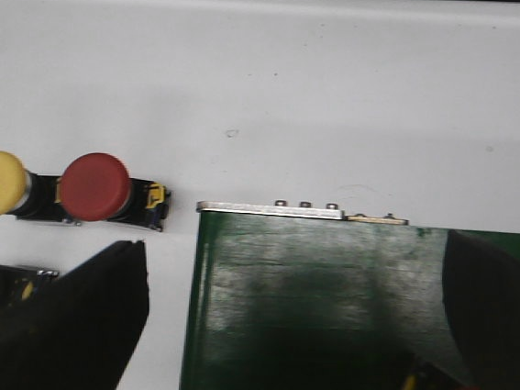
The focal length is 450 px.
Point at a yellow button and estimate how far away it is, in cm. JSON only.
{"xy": [13, 172], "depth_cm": 24.8}
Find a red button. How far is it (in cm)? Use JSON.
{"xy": [94, 188], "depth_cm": 24.2}
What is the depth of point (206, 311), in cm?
22.9
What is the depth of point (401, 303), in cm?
22.4
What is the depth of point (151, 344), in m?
0.291
